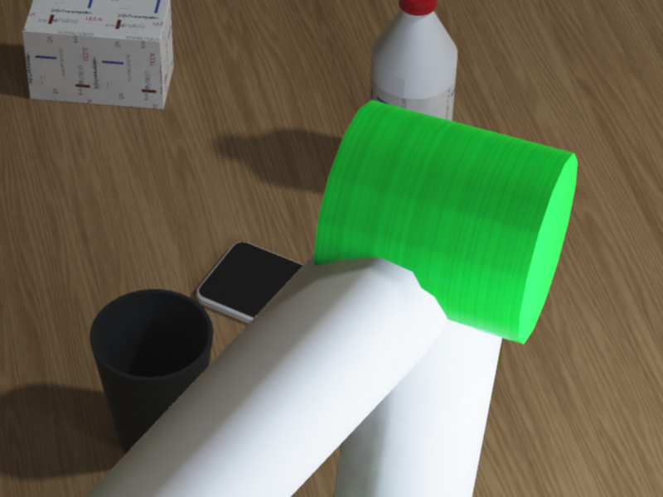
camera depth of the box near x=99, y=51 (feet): 5
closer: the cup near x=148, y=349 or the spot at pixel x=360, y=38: cup near x=148, y=349
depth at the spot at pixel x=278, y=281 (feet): 5
